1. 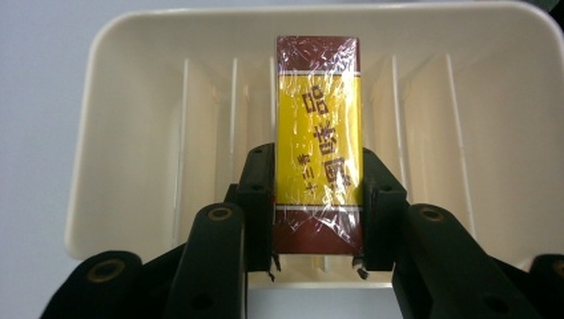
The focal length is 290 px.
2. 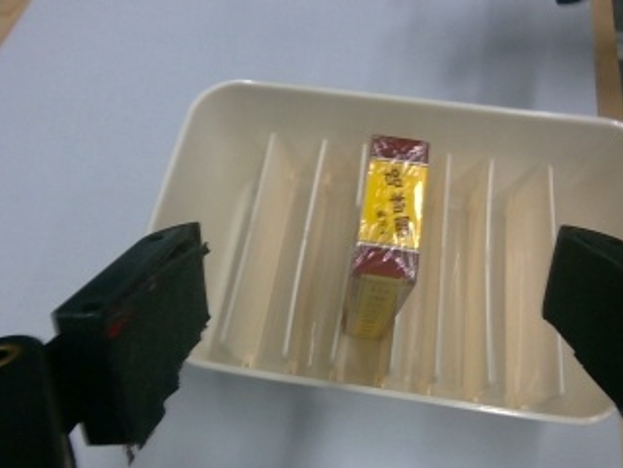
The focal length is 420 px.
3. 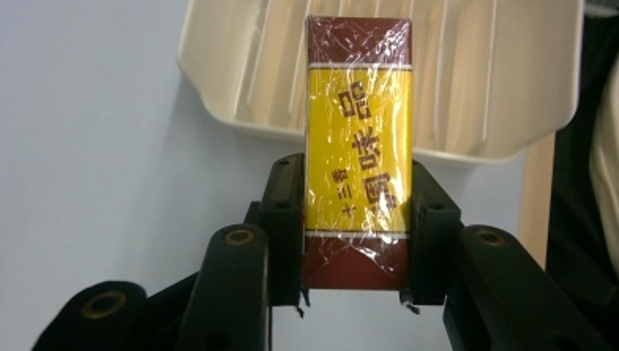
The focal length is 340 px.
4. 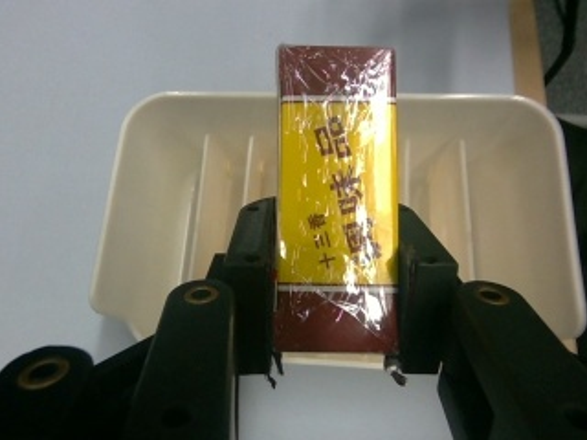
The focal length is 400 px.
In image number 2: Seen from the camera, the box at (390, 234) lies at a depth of 0.15 meters.
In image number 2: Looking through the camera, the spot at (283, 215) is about 0.29 meters away.
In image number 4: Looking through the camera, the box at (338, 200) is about 0.09 meters away.
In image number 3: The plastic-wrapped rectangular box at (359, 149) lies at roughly 0.08 meters from the camera.
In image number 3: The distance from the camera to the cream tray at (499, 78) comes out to 0.27 meters.
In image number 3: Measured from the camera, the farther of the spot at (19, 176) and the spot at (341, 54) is the spot at (19, 176).
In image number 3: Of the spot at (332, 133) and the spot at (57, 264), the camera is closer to the spot at (332, 133).
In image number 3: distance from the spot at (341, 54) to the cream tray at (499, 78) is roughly 0.24 meters
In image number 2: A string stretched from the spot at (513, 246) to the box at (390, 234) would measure 0.16 meters.
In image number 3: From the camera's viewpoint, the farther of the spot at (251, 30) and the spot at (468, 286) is the spot at (251, 30).
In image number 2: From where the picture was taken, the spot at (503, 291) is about 0.26 meters away.
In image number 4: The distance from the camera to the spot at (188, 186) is 0.29 meters.
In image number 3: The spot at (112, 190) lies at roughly 0.29 meters from the camera.
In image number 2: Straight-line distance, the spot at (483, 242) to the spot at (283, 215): 0.13 meters.
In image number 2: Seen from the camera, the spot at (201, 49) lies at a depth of 0.37 meters.
